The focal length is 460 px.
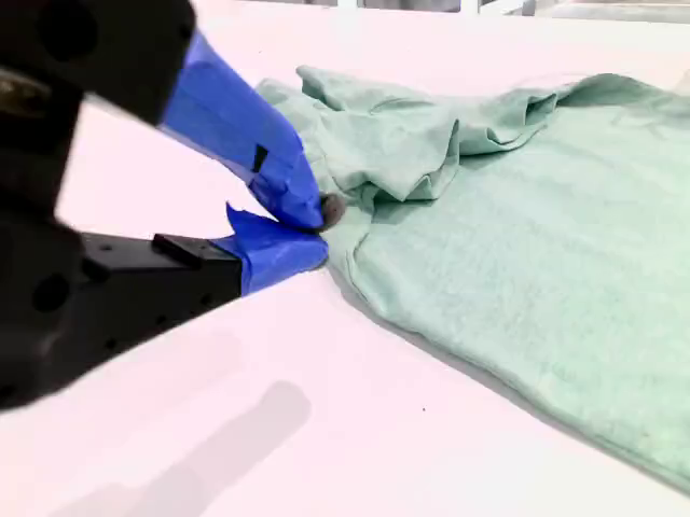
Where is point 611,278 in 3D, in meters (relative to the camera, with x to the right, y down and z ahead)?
(0.096, 0.013, 0.187)

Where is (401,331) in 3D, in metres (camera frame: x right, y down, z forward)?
(0.012, 0.034, 0.173)

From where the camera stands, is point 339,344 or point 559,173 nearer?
point 339,344

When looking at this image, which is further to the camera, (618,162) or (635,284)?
(618,162)

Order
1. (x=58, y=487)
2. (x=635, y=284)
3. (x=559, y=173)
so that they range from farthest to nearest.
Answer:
(x=559, y=173)
(x=635, y=284)
(x=58, y=487)

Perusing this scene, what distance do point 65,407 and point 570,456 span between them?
155 mm

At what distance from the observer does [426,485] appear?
4.87 inches

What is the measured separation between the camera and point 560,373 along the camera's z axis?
152 millimetres

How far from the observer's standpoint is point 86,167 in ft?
1.07

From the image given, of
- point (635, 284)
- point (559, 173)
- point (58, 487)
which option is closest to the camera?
point (58, 487)

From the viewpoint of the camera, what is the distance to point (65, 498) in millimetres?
128

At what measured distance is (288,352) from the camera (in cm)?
16.7

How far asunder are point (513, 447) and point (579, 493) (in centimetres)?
1.8

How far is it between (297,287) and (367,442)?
8.4cm

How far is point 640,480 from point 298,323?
11.8cm

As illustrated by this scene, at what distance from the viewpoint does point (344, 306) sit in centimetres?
18.7

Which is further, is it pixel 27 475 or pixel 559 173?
pixel 559 173

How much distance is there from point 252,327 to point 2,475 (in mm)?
83

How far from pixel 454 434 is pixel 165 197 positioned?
0.23m

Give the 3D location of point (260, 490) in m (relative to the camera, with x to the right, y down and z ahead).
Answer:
(-0.029, 0.071, 0.125)

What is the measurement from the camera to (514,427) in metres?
0.14

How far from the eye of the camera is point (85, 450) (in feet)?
0.46

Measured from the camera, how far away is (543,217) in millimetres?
228
